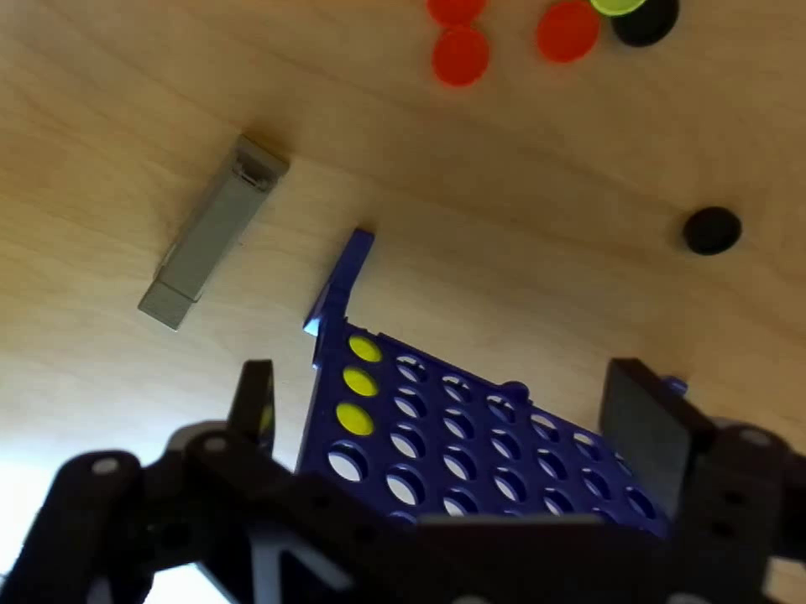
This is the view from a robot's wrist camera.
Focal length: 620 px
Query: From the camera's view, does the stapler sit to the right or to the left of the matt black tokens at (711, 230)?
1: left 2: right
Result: 1
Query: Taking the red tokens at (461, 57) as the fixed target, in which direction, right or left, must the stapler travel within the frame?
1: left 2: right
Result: 2
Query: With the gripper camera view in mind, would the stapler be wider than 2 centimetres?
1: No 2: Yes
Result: 2
